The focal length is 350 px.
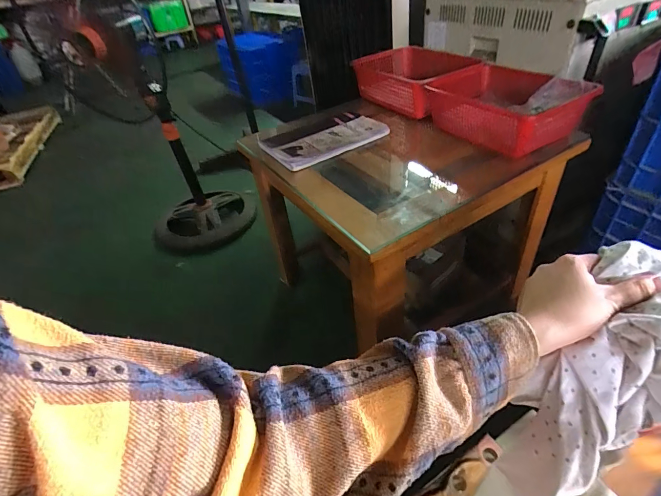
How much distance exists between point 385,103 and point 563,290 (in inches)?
27.75

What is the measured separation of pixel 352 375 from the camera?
0.926ft

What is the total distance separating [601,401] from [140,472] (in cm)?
34.9

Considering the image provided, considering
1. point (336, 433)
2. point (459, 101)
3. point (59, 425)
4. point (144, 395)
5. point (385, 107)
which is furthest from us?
point (385, 107)

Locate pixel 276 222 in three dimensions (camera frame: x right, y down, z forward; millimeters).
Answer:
(-157, -75, 1022)

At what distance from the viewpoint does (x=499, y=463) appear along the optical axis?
1.135 ft

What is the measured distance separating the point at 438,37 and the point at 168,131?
0.960 metres

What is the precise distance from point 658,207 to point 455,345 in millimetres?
623

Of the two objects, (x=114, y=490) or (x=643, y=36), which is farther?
(x=643, y=36)

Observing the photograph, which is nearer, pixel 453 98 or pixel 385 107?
pixel 453 98

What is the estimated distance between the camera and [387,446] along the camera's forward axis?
261 mm

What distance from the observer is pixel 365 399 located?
0.883 feet

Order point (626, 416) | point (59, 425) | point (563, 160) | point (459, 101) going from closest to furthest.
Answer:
point (59, 425) < point (626, 416) < point (563, 160) < point (459, 101)

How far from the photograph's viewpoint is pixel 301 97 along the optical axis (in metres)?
2.462

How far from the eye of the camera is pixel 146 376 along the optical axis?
212 millimetres

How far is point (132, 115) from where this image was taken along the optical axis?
1.326 metres

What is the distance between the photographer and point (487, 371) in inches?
10.99

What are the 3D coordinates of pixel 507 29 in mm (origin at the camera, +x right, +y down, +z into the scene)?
(383, -472, 763)

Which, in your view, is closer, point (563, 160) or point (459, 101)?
point (563, 160)

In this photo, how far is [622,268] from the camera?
33.1 cm

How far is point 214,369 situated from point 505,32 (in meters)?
0.882

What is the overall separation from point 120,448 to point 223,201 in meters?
1.380

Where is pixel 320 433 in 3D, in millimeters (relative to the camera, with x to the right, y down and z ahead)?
(-7, 136, 257)
